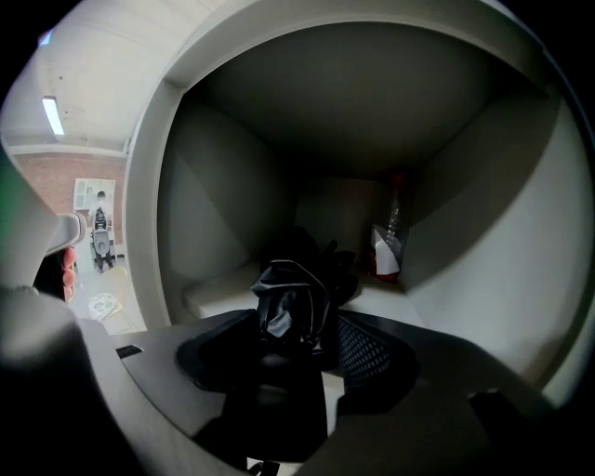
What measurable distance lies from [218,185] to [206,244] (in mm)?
84

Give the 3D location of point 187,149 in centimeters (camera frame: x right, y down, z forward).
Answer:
(-12.1, -10.2, 11.6)

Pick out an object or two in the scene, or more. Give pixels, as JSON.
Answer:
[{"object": "open locker", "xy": [483, 279]}]

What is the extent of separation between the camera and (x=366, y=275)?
0.28 meters

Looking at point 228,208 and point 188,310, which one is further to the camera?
point 228,208

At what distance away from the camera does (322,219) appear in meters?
0.41

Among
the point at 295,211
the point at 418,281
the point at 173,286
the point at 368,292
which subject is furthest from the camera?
the point at 295,211

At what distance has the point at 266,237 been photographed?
0.31m

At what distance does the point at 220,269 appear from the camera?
8.02 inches

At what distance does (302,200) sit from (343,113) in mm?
304

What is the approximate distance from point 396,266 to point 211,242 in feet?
1.06

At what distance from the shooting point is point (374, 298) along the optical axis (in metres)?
0.19

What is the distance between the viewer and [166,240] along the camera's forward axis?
120 mm

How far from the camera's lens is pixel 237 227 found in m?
0.23

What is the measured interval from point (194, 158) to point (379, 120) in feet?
0.74

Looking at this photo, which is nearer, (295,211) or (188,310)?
(188,310)

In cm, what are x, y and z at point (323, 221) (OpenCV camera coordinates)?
(8.2, -5.7, 41.2)

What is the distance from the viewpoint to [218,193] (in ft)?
0.58
